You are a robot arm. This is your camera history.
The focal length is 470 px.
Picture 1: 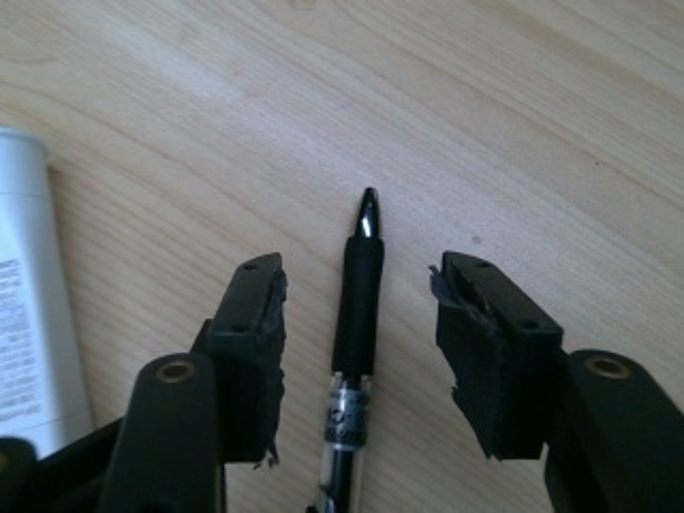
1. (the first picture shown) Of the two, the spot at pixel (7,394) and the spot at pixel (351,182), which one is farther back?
spot at pixel (351,182)
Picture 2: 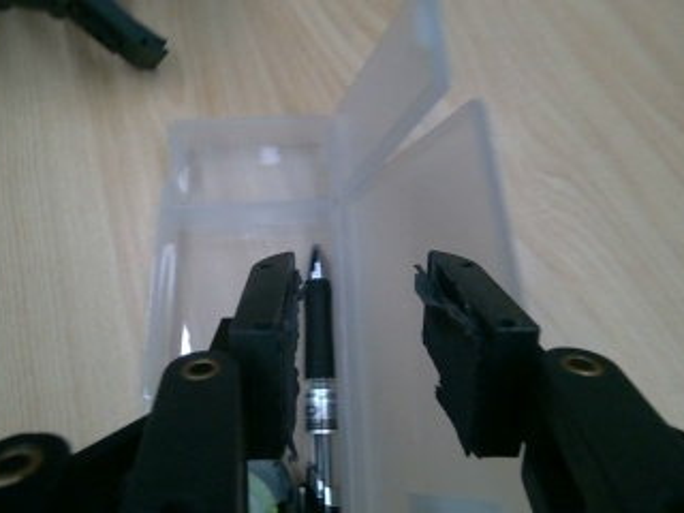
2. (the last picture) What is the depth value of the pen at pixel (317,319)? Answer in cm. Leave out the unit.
18.4
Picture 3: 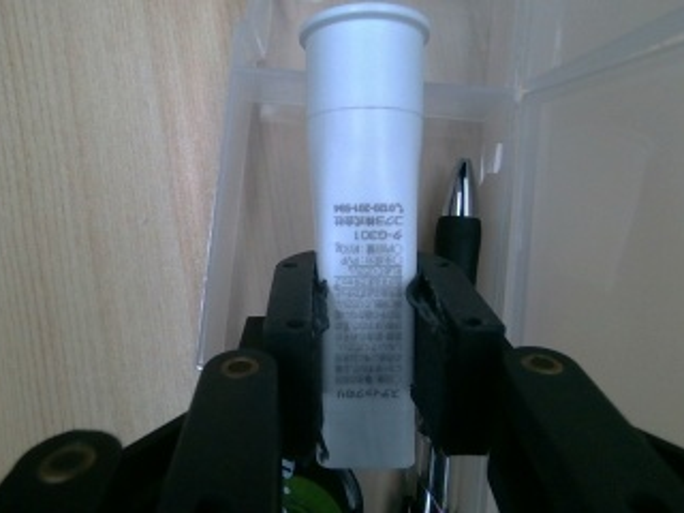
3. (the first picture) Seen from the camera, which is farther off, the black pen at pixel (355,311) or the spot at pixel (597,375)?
black pen at pixel (355,311)
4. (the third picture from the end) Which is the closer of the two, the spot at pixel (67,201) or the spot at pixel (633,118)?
spot at pixel (67,201)
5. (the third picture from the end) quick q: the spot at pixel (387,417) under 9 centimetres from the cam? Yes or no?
No
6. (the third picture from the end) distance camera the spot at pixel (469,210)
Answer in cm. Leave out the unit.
14.9
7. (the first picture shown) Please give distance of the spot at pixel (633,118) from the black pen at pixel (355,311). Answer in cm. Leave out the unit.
11.7
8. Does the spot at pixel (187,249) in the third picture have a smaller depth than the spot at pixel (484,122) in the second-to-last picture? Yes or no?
Yes
